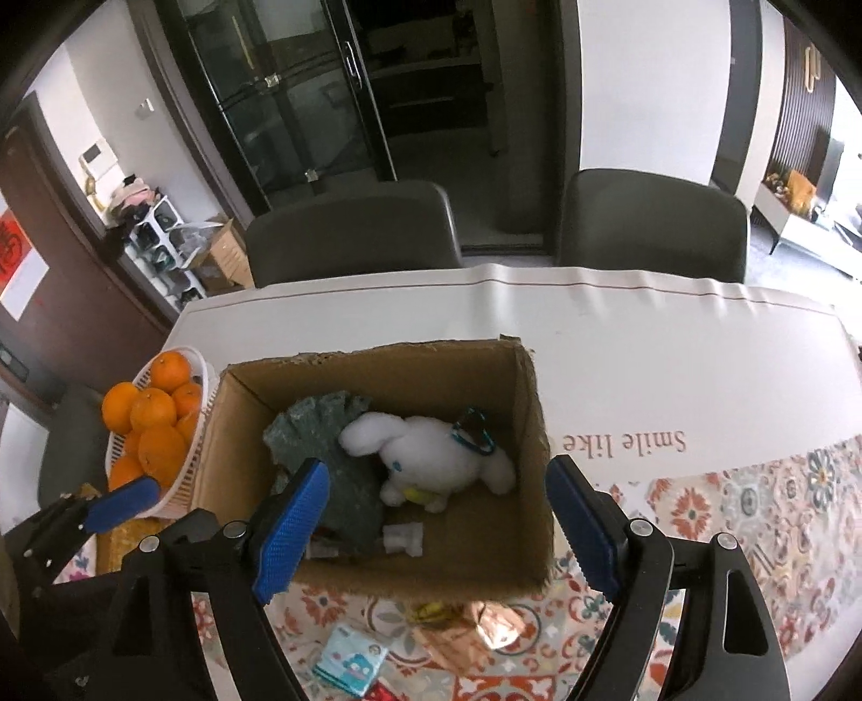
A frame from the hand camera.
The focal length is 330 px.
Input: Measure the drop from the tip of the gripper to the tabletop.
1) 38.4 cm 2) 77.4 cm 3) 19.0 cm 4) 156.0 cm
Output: 3) 19.0 cm
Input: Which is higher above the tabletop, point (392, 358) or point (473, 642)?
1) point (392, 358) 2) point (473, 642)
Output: 1) point (392, 358)
